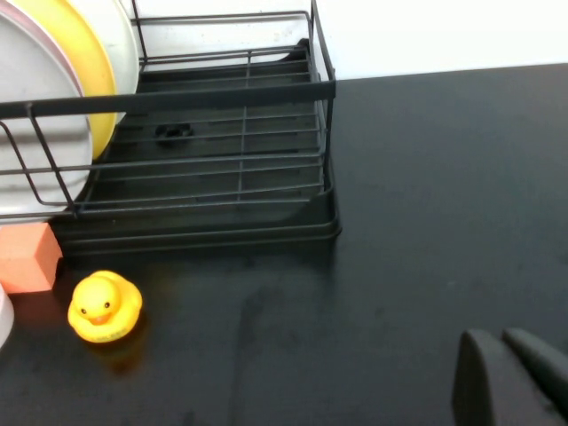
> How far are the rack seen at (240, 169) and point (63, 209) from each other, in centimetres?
About 15.6 cm.
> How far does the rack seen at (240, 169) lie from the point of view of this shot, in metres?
Approximately 0.501 m.
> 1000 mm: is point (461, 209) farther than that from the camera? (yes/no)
no
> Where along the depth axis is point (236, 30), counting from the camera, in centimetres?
Its depth is about 65.1 cm.
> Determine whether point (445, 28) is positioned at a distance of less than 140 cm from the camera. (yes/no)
yes
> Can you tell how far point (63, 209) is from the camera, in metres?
That's 0.441 m.
